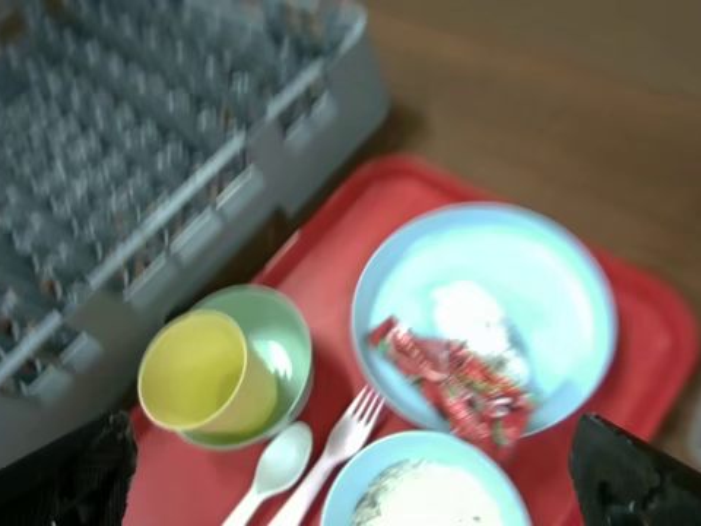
(1) gripper has to go left to reach the red tray located at (192, 481)? Reply YES or NO.
Solution: YES
(2) In this image, is the plate located at (494, 246) less than 20 centimetres from the tips of the fingers? Reply YES or NO.
Solution: NO
(3) Q: lateral offset of the thin white utensil located at (286, 455) from the end effector's fingertips. Measure in centimeters.
Solution: 4.7 centimetres left
(4) How far ahead, along the approach direction, is the red tray located at (192, 481) from the gripper fingers? Measure in centimeters.
Solution: 18.0 centimetres
(5) Is the gripper more to the left than the small red crinkled snack wrapper located at (478, 399) is? Reply YES or NO.
Solution: YES
(6) Given the wrist camera frame, should the end effector be moved up or down to point directly at the thin white utensil located at (286, 455)?
Solution: Down
